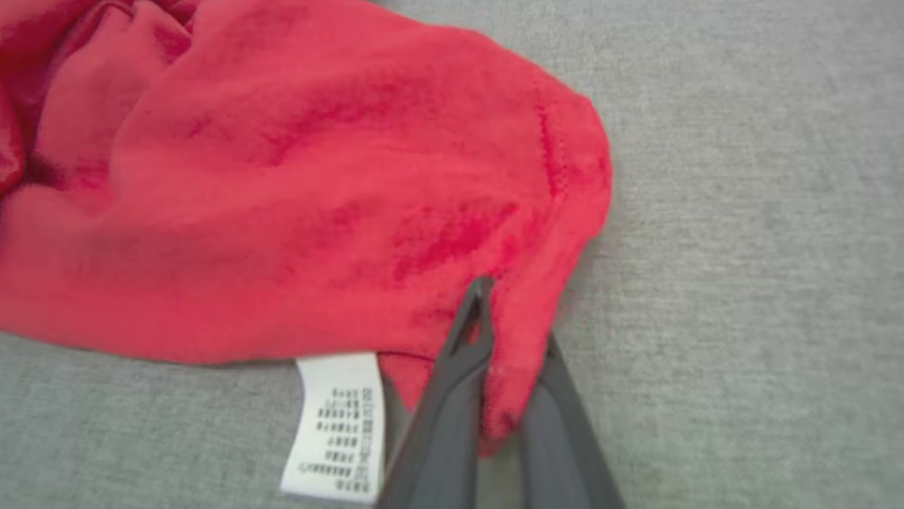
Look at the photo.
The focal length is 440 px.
Looking through the camera, the label near 333,470 is about 3.6 inches away.
Tip to tip, the label near 333,470 measures about 1.2 inches.
